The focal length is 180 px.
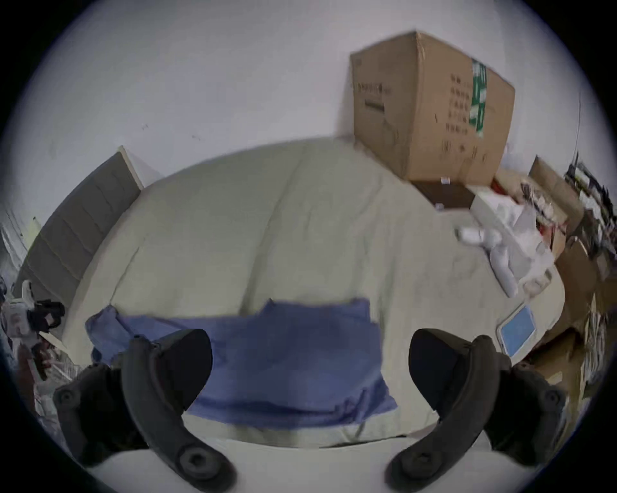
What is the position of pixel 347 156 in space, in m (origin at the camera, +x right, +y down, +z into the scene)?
(0.164, -0.379, 0.692)

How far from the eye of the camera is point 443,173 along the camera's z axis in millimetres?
504

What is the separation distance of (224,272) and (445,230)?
20.50 inches

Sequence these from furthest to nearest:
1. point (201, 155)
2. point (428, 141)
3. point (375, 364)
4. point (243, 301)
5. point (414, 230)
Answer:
point (201, 155), point (428, 141), point (414, 230), point (243, 301), point (375, 364)

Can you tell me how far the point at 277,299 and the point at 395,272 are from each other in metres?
0.218

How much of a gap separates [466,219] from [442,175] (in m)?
0.217

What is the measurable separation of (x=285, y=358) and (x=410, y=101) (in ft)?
2.204

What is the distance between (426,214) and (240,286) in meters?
0.474

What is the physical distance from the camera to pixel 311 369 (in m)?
0.205

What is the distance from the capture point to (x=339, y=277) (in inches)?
12.51

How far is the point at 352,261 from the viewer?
33.8 cm

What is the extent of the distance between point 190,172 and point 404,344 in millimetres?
1155

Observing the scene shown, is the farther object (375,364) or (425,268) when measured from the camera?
(425,268)

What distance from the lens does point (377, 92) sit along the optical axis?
517mm

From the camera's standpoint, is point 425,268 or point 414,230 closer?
point 425,268

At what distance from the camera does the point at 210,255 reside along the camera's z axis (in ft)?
1.253

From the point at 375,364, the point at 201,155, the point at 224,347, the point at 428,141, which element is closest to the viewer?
the point at 375,364

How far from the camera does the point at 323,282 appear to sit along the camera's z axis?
0.313 m

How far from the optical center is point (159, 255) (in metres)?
0.401

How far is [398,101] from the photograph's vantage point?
1.354 ft

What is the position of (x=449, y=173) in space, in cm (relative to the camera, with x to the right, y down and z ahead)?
(51.2, -26.8, 50.0)

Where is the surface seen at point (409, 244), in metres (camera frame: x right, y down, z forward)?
(0.214, -0.004, 0.351)

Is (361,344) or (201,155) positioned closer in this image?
(361,344)
